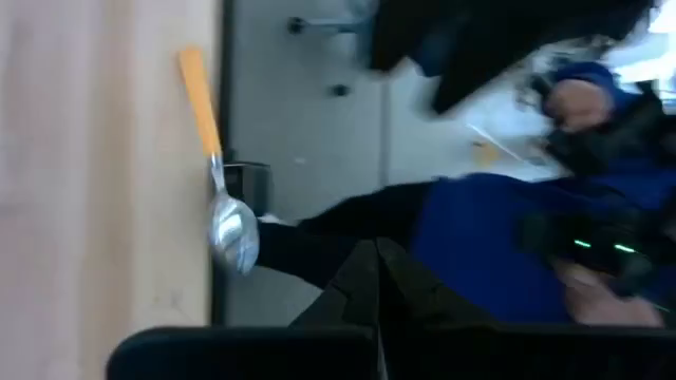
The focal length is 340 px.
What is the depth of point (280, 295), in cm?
147.3
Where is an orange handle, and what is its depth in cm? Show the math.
Pixel: (191, 59)
Opposite edges: (188, 47), (210, 154)
Size in the image = sqrt((210 - 188)**2 + (154 - 47)**2) = 109 px
Real size ~ 9.4 cm
Depth = focal length * real size / size in the image = 340 * 9.4 / 109 = 29.3 cm
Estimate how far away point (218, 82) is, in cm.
32.0
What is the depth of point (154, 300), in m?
0.273
